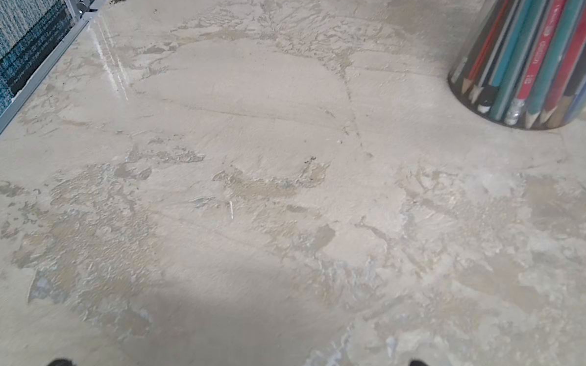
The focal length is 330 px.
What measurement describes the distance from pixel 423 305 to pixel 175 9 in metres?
0.336

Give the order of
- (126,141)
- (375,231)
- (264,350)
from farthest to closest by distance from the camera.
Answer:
(126,141) > (375,231) > (264,350)

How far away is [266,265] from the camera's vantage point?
17.6 cm

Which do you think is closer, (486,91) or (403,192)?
(403,192)

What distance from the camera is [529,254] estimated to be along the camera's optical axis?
7.64 inches

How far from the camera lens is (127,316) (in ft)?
0.500

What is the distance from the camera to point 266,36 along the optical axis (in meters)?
0.308

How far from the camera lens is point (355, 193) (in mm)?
209

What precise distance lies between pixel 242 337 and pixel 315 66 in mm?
210

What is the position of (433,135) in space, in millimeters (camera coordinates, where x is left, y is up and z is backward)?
(-94, 30, -243)

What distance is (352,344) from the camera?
157 millimetres

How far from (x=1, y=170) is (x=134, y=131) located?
94mm

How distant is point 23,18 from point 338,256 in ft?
1.257

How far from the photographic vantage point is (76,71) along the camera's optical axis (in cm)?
26.7

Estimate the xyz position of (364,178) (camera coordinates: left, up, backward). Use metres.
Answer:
(-0.043, 0.003, -0.216)

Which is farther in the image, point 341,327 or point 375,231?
point 375,231

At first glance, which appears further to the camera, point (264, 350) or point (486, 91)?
point (486, 91)

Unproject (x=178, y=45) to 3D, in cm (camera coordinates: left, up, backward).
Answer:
(10.7, 11.8, -29.3)

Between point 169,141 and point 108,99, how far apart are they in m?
0.074

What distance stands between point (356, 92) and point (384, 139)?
0.048m

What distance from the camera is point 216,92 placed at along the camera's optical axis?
0.841 feet

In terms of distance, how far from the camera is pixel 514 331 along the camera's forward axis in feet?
0.555

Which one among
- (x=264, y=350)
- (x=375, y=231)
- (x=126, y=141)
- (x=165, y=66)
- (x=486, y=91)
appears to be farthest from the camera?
(x=165, y=66)
